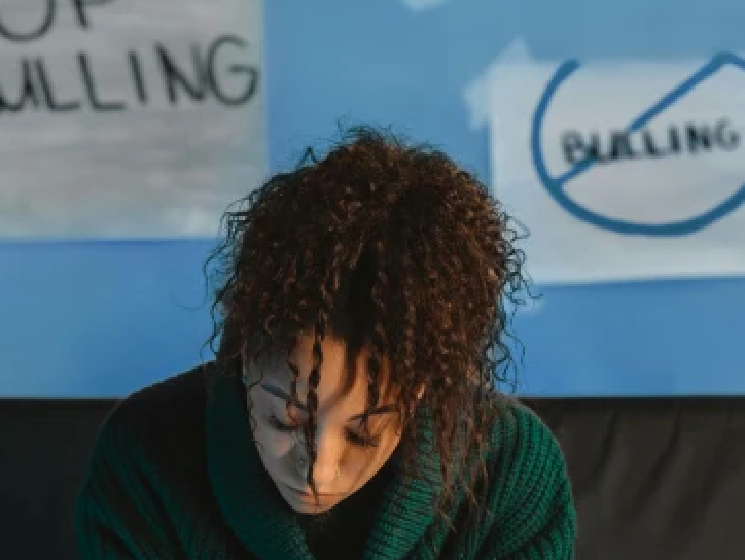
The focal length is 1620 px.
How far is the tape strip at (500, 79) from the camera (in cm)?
208.4
